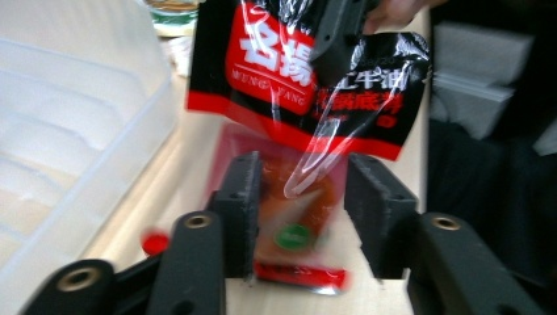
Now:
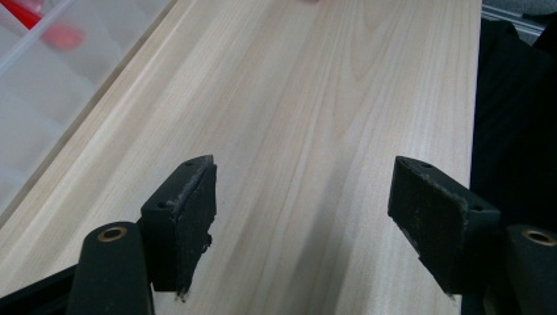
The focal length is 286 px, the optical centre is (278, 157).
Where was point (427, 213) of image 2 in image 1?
on the gripper
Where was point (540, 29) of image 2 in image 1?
[507, 97]
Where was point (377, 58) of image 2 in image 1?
hidden
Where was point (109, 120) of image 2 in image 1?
[113, 243]
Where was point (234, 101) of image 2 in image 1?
hidden
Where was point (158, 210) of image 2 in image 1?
on the gripper
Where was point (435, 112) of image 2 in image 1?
hidden
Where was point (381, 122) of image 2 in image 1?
[342, 238]
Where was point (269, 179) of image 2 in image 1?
[246, 296]
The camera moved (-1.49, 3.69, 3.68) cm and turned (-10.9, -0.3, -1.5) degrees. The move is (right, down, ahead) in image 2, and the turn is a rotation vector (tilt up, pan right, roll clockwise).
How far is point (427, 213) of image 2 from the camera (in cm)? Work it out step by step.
Match in image 1: it moves with the camera, so can't triangulate
Estimated depth ≈ 8.2 cm
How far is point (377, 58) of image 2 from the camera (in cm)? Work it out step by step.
Match in image 1: hidden, so can't triangulate
Estimated depth ≈ 17.5 cm
